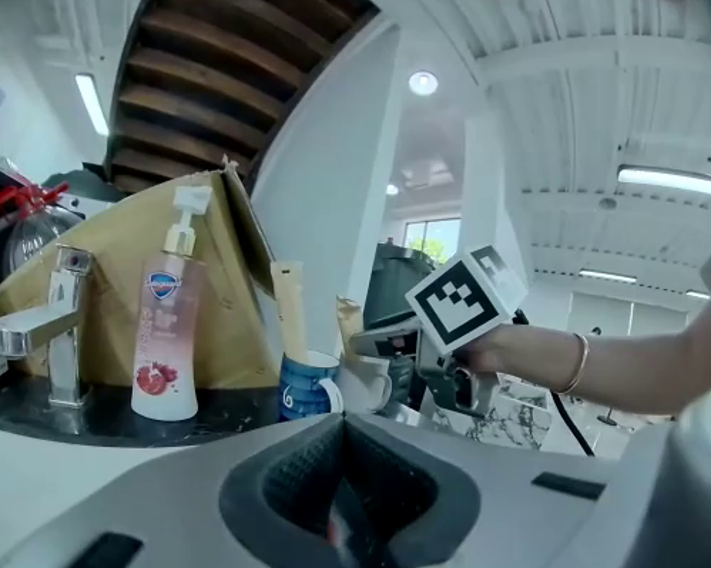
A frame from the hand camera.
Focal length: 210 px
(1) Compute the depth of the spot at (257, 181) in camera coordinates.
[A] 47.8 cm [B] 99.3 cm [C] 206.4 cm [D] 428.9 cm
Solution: C
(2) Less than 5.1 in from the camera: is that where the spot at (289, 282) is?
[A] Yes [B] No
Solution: B
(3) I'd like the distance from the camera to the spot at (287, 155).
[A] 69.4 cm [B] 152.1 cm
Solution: B
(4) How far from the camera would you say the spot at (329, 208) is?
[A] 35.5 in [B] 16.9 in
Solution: A
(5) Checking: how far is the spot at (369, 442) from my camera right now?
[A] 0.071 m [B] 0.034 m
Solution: A
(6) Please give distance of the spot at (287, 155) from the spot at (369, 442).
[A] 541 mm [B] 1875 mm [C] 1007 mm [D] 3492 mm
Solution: B
